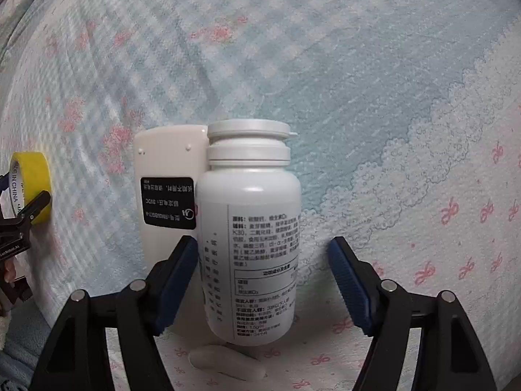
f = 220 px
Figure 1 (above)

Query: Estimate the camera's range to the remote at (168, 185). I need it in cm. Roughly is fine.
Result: It's 12cm away.
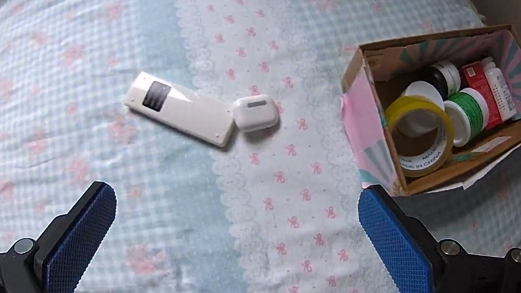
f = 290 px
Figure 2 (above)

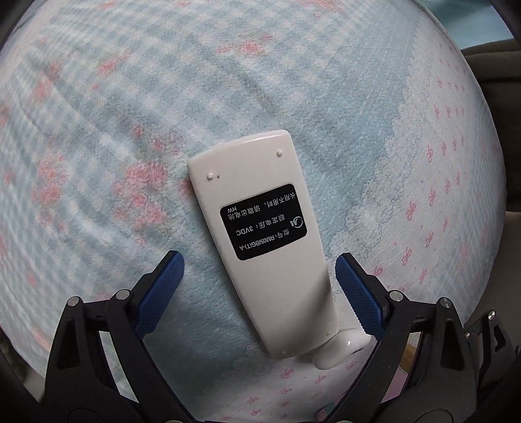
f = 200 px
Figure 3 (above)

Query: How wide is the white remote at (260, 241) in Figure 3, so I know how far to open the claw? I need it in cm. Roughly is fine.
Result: It's about 5cm across.
